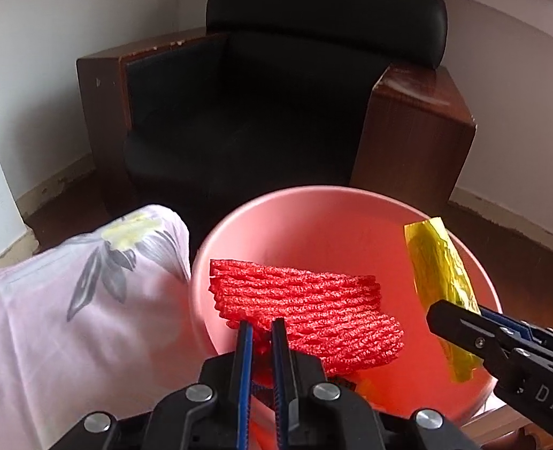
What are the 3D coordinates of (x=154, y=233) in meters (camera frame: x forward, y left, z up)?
(0.260, 0.101, -0.006)

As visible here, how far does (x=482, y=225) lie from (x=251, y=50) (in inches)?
43.14

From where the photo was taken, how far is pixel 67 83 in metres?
0.967

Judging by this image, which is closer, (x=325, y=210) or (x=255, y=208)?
(x=255, y=208)

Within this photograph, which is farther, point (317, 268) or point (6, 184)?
point (6, 184)

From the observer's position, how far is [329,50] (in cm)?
89.5

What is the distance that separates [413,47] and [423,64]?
0.059 m

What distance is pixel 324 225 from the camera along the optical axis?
0.301 meters

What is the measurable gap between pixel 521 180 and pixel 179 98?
4.181 feet

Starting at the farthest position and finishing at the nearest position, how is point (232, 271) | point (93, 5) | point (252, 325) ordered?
1. point (93, 5)
2. point (232, 271)
3. point (252, 325)

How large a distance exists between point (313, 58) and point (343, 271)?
0.804 meters

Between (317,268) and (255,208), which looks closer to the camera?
(255,208)

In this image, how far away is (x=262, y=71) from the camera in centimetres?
95.9

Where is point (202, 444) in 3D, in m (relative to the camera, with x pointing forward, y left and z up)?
(0.062, 0.017, -0.050)

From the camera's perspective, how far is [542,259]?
1.048 metres

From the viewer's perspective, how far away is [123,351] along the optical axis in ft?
0.610

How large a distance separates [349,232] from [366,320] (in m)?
0.159

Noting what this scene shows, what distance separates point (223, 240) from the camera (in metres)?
0.235

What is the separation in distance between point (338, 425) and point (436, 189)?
1.735ft

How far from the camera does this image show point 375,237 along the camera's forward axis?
0.984 feet

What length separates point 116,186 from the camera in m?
0.869

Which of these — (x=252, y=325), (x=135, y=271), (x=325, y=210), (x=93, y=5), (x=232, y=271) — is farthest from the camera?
(x=93, y=5)

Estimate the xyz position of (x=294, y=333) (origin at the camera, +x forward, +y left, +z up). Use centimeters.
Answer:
(13.5, -0.8, -4.6)
